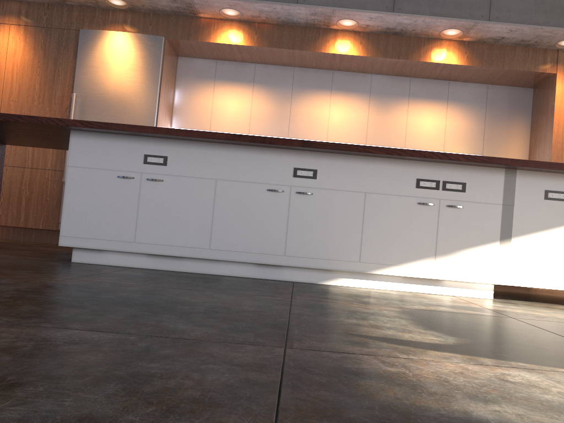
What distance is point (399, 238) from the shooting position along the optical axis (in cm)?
336

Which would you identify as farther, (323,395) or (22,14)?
(22,14)

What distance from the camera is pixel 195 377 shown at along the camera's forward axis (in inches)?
38.6

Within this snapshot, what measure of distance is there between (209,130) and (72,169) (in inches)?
112

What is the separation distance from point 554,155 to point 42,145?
525 centimetres

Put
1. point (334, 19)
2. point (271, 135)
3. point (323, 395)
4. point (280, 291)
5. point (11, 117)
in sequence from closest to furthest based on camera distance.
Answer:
point (323, 395), point (280, 291), point (11, 117), point (334, 19), point (271, 135)

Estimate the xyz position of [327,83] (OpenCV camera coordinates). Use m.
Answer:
(0.31, -1.72, 6.08)

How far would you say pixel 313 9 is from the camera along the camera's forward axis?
16.8 ft

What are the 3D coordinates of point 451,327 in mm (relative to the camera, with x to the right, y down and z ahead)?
(594, 419, 1940)

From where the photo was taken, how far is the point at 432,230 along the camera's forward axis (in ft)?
11.0

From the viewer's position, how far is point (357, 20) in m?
5.27

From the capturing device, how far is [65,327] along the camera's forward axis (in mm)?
1324

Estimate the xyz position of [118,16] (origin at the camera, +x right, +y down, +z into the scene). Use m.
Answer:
(-2.09, -2.33, 5.54)

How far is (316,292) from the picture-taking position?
2829mm

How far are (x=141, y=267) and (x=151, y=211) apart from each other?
40cm

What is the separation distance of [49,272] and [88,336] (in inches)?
63.2

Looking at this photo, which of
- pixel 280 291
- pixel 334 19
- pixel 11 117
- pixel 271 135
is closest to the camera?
pixel 280 291

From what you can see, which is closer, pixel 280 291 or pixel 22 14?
pixel 280 291

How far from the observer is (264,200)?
336 centimetres

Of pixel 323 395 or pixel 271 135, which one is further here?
pixel 271 135

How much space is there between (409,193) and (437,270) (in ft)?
1.84

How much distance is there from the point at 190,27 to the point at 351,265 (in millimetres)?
3697

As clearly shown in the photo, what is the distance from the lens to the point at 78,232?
3.34 m
